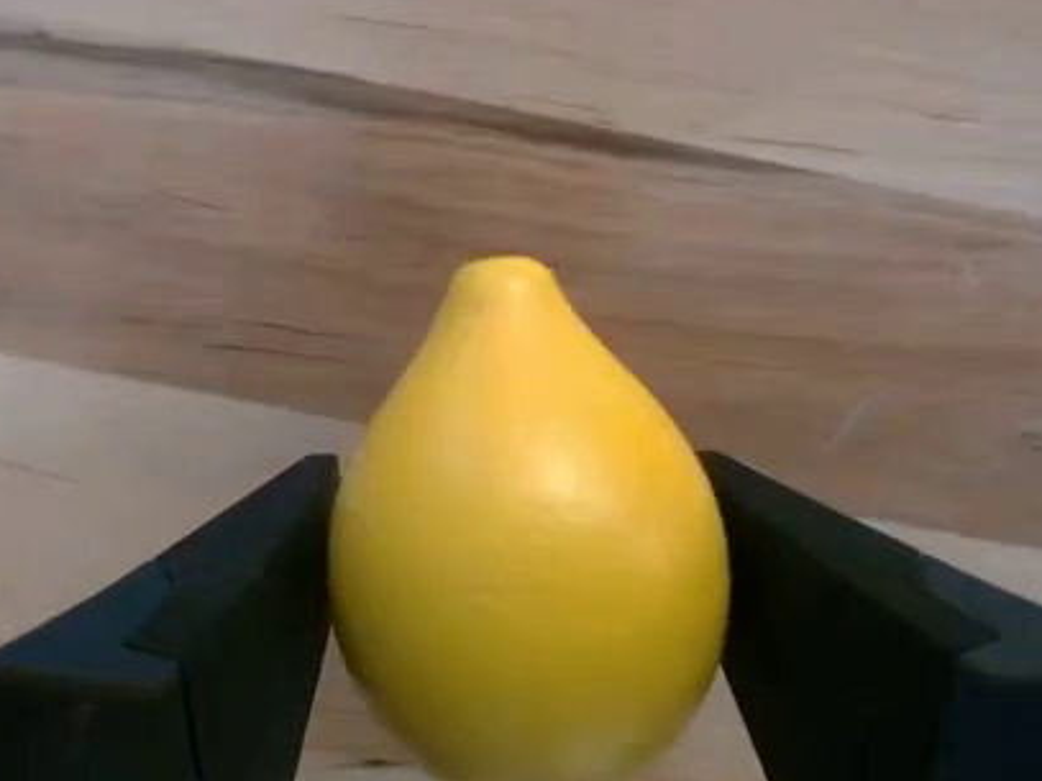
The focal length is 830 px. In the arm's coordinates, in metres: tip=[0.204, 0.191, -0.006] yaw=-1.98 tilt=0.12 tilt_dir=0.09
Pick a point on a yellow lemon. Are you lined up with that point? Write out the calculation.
Yellow lemon: at (533, 562)
Spot straight below the gripper: (511, 489)
Error right in the picture ≈ 0.000 m
Error up in the picture ≈ 0.007 m (measured in the arm's xy plane; from this camera angle, the point appears below the landing spot)
Picture right, in the arm's axes = (cos(yaw), sin(yaw)) = (cos(-1.98), sin(-1.98)) = (-0.398, -0.917)
Picture up, in the arm's axes = (-sin(yaw), cos(yaw)) = (0.917, -0.398)
Move = error right · picture right + error up · picture up = 0.000 · (-0.398, -0.917) + 0.007 · (0.917, -0.398) = (0.006, -0.003) m
Goal = tip + move = (0.204, 0.191) + (0.006, -0.003) = (0.210, 0.188) m
Distance to move = √(0.006² + (-0.003)²) = 0.007 m
Lined up (within 0.02 m)? 0.007 < 0.02, so yes
